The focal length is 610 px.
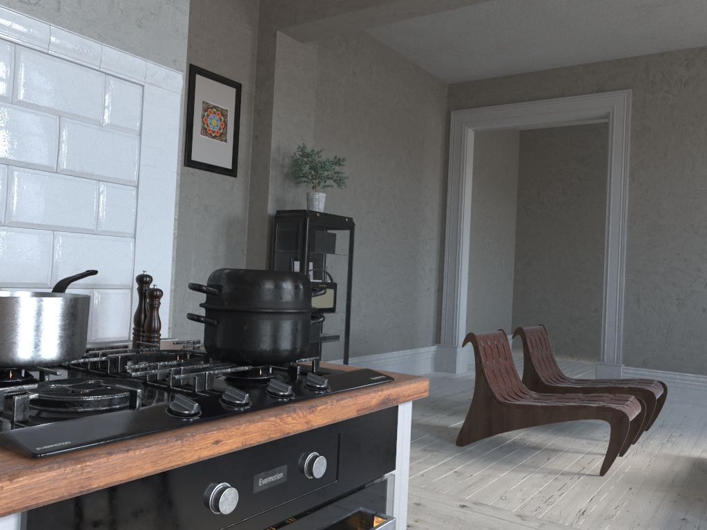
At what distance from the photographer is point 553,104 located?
6.35 metres

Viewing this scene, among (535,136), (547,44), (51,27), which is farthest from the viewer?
(535,136)

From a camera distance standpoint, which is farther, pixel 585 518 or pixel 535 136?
pixel 535 136

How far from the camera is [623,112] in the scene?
597 centimetres

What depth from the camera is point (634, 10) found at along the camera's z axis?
16.3ft

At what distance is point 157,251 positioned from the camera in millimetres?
1477

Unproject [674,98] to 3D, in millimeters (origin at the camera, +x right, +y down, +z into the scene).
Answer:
(2770, -1566, 5743)

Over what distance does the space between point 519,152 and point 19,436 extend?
8.97 metres

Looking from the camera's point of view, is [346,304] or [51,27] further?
[346,304]

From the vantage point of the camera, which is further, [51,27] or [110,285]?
[110,285]

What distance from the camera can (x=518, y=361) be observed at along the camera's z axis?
26.8 feet

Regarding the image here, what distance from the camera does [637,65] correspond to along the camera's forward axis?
594 cm

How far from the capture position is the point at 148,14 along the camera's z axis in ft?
4.87

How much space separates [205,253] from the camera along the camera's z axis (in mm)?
4161

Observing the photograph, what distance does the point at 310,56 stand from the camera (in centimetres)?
471

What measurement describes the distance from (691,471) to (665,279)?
2599 millimetres

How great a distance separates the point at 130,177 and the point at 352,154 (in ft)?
13.9

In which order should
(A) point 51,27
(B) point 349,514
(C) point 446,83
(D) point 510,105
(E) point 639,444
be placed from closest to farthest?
1. (B) point 349,514
2. (A) point 51,27
3. (E) point 639,444
4. (D) point 510,105
5. (C) point 446,83

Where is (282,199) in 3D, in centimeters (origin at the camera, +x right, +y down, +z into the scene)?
(-72, -48, 449)

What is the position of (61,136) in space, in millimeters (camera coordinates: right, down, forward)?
(-664, -268, 1274)

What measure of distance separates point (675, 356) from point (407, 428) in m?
5.30

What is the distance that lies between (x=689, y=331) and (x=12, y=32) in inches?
226

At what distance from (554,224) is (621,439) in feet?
18.8
